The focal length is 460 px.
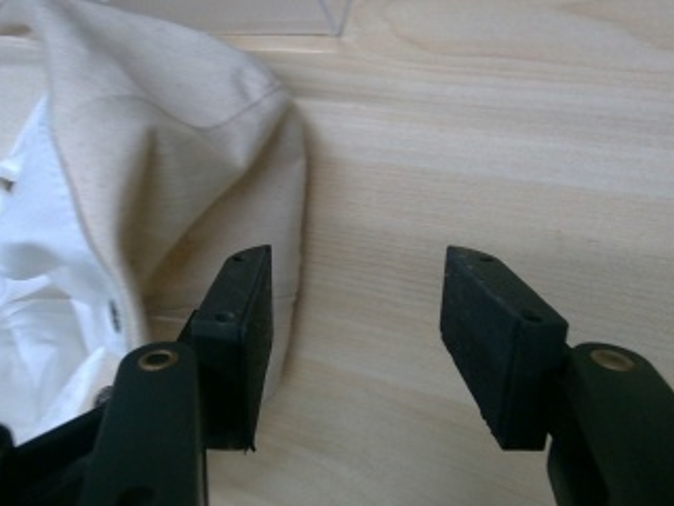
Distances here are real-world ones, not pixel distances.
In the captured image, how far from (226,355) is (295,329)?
0.357 ft

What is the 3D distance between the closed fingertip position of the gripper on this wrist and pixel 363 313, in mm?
63

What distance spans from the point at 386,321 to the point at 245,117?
0.089 m

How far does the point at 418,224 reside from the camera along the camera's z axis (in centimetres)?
17.4

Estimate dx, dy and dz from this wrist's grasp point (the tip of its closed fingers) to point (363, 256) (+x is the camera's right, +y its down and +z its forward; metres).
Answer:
(0.006, -0.005, 0.065)

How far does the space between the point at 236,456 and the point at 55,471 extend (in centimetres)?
12.7

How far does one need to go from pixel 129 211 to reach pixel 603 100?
0.527ft

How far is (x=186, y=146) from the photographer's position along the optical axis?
13.5cm

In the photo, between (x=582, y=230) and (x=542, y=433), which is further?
(x=582, y=230)

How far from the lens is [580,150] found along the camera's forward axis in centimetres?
16.2

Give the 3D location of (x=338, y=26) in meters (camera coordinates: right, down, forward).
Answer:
(0.000, -0.100, 0.201)

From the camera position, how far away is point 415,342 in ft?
0.542

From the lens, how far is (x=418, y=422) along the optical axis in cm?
16.0

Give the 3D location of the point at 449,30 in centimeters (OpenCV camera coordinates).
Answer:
(4.5, -9.0, 18.6)

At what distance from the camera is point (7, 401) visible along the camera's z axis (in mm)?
172

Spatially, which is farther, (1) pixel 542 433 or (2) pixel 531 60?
(2) pixel 531 60

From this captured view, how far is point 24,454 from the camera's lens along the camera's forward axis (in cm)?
5.8

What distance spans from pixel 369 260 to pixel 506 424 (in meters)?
0.105

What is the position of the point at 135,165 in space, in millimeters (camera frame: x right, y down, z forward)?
(-55, -24, 122)

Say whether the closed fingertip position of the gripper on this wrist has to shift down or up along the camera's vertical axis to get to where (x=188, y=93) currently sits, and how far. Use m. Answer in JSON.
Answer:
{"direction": "up", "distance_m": 0.062}

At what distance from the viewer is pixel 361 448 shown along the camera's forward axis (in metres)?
0.164

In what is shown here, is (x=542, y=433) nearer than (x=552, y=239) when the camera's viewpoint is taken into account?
Yes

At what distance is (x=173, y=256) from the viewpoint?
151mm

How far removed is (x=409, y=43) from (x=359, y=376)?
136 millimetres

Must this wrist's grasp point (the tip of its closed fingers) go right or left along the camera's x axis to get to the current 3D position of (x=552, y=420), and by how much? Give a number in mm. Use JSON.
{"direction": "right", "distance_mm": 29}
